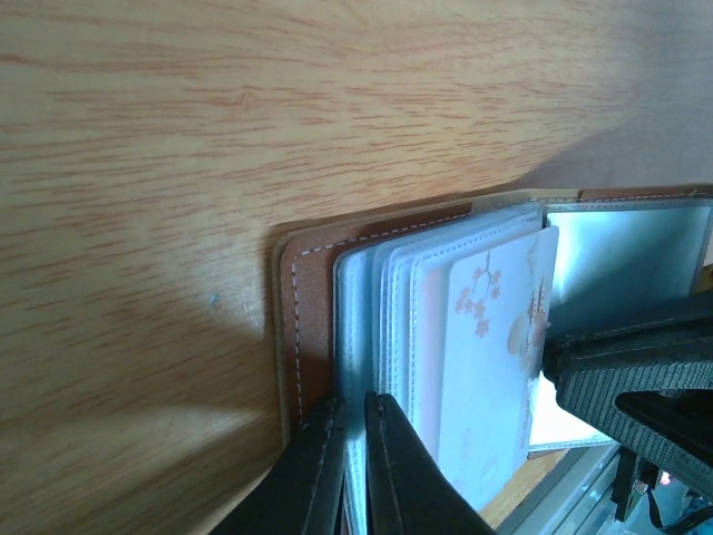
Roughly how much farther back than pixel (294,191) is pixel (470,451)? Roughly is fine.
0.04 metres
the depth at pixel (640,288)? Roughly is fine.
0.14 metres
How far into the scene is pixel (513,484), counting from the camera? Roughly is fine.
0.19 metres
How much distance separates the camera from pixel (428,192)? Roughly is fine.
0.10 metres
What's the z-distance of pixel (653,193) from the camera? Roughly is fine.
0.13 metres
